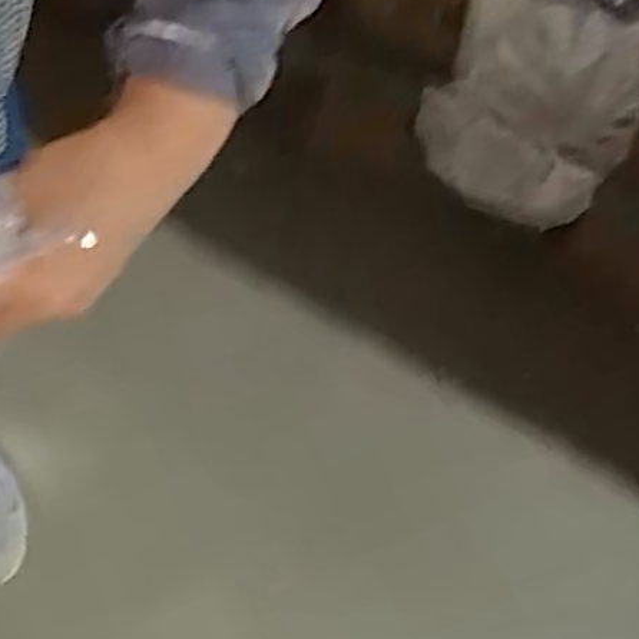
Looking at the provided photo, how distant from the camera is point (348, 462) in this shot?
118.3cm

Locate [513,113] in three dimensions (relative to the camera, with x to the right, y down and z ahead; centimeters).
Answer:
(20.5, -22.2, 112.8)

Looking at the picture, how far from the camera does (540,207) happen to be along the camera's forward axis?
1117mm

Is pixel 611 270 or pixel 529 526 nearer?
pixel 529 526

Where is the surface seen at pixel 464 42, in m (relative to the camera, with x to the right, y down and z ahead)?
(0.156, -0.310, 1.157)

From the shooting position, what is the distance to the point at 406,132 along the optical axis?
3.740 ft

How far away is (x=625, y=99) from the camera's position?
1100mm

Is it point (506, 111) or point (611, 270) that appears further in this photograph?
point (611, 270)

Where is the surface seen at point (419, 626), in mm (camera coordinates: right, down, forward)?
(117, 373, 1155)

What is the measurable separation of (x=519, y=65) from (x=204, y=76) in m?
0.81

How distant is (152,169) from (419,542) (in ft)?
2.90

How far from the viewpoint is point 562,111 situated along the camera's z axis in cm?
111.1

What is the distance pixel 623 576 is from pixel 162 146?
31.54 inches

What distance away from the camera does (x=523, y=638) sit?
1.09 metres

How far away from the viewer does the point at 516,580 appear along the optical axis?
111.5 cm

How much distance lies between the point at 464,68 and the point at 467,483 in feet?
1.56

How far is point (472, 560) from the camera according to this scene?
3.844 feet

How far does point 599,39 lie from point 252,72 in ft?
2.58

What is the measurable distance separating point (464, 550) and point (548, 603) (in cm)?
12.5

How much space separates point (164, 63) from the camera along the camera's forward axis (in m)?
0.40
